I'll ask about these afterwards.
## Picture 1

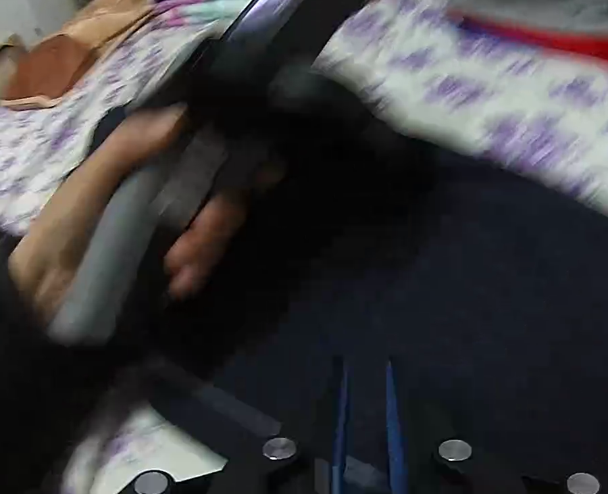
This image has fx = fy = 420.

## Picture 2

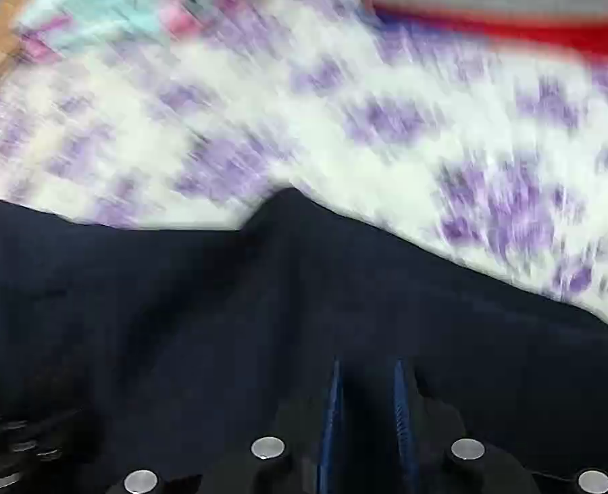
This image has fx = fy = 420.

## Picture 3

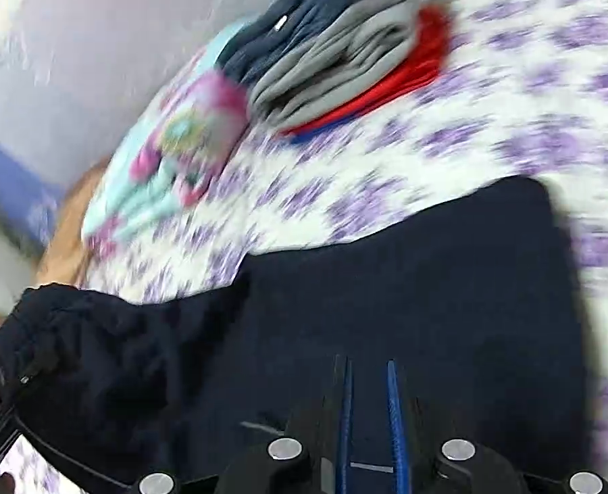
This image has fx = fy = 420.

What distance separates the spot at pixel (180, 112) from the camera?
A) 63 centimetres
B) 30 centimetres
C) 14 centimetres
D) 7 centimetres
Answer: A)
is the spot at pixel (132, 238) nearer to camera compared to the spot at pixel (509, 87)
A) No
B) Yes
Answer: A)
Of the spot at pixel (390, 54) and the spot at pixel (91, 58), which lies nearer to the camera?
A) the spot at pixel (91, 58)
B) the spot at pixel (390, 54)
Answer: B)
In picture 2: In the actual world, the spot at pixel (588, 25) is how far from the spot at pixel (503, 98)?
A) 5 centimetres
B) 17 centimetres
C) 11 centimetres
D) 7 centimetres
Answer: C)
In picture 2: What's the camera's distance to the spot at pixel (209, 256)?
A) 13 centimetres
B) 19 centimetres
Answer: B)
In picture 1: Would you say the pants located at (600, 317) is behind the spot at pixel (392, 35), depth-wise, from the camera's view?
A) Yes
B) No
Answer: B)
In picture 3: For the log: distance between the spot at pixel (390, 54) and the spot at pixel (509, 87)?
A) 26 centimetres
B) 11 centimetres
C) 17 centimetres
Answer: C)
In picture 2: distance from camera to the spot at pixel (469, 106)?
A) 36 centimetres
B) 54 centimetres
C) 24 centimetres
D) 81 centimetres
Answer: C)
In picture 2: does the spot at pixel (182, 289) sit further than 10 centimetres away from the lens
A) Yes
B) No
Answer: A)
